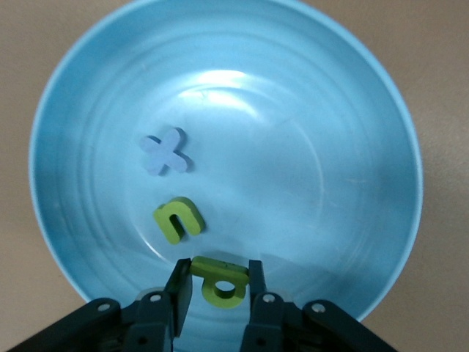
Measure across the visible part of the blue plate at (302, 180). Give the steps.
True size ≈ 18.8 cm
Edge pixels: (32, 141), (421, 165)
Apparent size = √((421 − 32)² + (165 − 141)²) = 390 px
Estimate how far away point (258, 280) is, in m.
0.136
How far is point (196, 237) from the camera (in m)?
0.174
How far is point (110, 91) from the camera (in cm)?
15.1
